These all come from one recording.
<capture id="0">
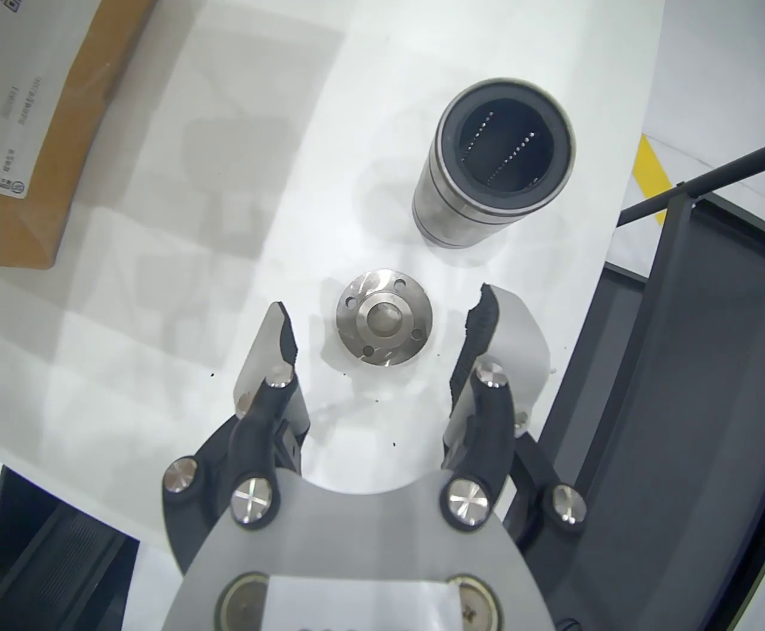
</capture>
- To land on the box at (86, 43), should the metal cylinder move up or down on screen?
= up
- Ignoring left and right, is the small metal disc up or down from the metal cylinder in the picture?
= down
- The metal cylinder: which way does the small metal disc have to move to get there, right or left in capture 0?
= right
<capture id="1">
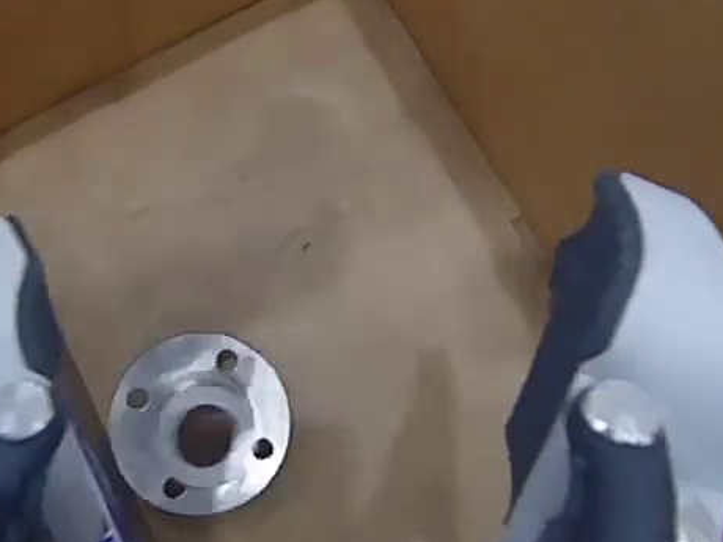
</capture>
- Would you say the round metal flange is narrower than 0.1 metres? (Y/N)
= Y
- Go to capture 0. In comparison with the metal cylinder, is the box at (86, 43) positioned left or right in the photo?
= left
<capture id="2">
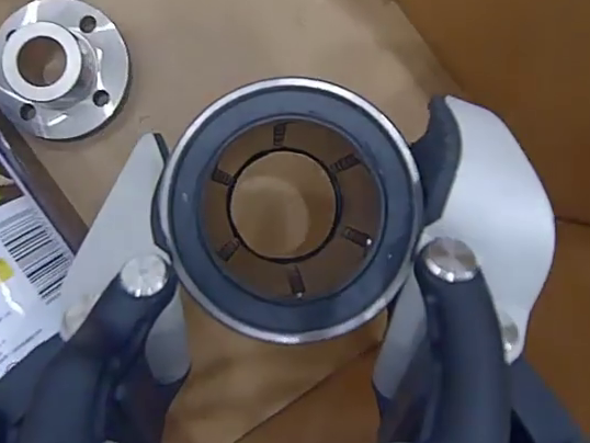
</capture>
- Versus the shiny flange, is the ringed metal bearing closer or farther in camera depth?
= closer
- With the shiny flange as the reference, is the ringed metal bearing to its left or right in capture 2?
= right
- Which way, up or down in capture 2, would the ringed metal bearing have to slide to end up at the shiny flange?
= up
